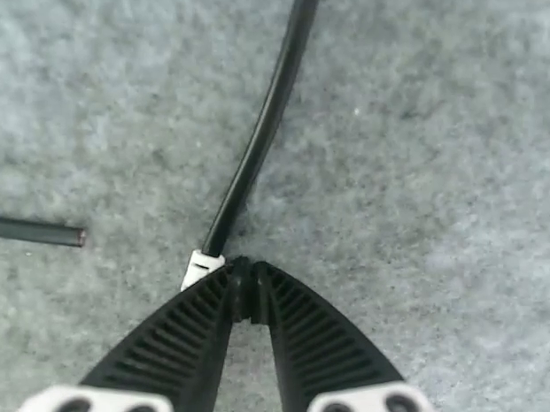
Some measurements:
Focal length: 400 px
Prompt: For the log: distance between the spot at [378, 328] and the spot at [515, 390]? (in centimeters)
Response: 5.8 cm.

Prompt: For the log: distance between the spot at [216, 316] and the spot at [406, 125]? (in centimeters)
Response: 7.1 cm.

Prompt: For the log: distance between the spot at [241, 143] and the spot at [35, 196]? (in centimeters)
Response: 5.8 cm.

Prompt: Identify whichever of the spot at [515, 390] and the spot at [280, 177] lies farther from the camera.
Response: The spot at [515, 390].

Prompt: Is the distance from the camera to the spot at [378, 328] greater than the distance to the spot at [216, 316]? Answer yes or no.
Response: Yes.

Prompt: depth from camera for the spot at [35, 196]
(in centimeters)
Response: 11.0 cm.

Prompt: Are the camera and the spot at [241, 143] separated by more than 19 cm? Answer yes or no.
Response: No.

